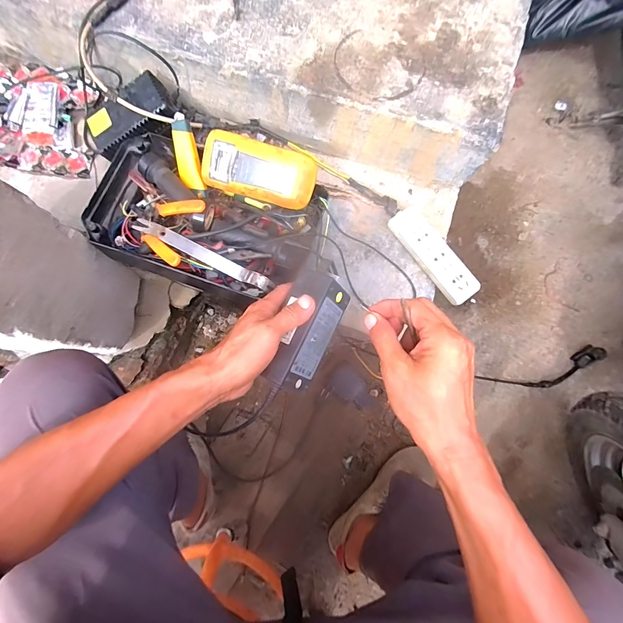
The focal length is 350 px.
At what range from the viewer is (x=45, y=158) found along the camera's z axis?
0.58 m

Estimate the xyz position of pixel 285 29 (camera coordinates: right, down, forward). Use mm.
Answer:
(-45, -482, 535)

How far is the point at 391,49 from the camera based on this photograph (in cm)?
54.5

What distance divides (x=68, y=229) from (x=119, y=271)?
15.9 centimetres

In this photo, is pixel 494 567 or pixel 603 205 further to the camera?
pixel 603 205

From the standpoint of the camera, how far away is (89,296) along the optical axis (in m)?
0.49

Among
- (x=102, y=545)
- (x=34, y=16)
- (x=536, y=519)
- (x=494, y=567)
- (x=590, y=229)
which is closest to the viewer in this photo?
(x=494, y=567)

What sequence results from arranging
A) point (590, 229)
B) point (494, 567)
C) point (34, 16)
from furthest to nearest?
1. point (590, 229)
2. point (34, 16)
3. point (494, 567)

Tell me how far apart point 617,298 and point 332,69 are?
881 mm

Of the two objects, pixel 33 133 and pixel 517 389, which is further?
pixel 517 389

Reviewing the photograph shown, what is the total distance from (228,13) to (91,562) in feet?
2.58

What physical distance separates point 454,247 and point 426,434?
70.9 cm

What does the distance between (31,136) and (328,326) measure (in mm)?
686

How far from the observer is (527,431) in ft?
2.77

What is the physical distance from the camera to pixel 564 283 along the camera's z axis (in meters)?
0.92

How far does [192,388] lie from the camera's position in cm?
32.1

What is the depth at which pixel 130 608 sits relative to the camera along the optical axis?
0.39m

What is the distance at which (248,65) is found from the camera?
1.683 feet

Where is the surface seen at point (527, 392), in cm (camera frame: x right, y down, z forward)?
(47.8, 17.1, 85.7)

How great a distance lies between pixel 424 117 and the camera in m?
0.52

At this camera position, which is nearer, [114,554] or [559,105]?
[114,554]

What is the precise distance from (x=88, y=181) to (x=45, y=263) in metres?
0.28

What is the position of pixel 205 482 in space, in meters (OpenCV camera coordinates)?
(-0.213, 0.324, 0.699)
